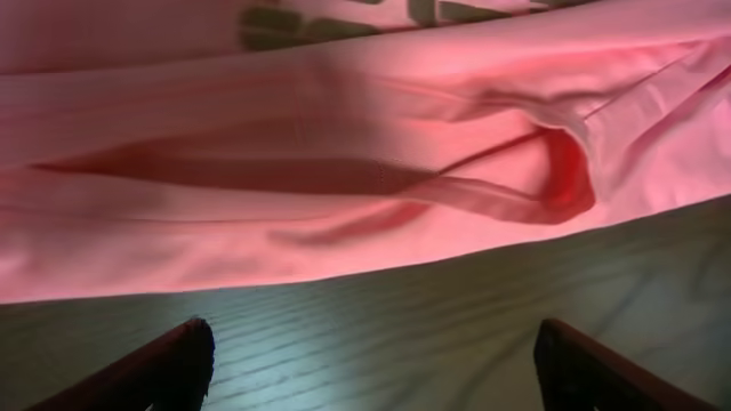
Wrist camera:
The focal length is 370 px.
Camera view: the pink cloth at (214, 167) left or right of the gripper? left
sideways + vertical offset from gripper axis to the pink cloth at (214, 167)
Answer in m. left: 0.061 meters and up: 0.021 meters
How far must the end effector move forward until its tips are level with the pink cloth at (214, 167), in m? 0.070 meters
